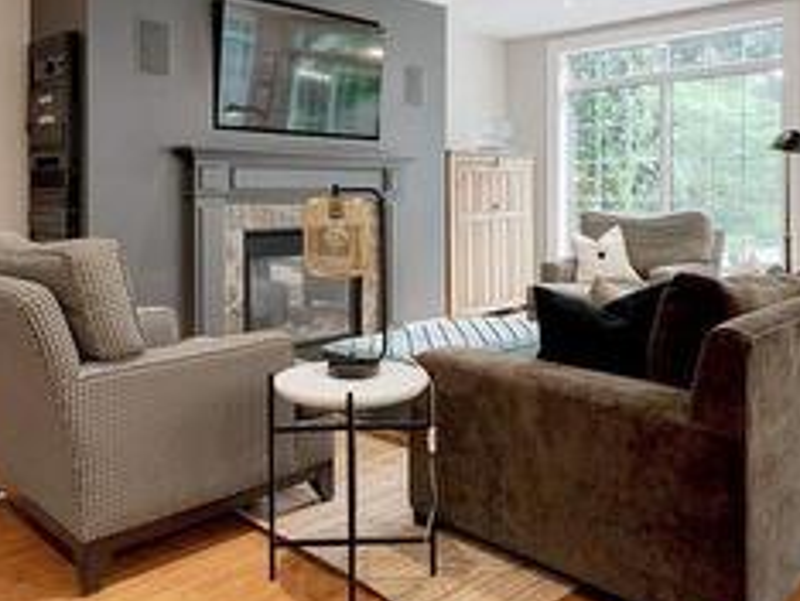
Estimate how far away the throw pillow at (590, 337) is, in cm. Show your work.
Endpoints: (531, 291), (663, 291)
Real size ≈ 37.2 cm
Size in the image = 663 - 531 = 132 px
Focal length ≈ 740 px
Distance from the camera = focal length * real size / size in the image = 740 * 37.2 / 132 = 208.5 cm
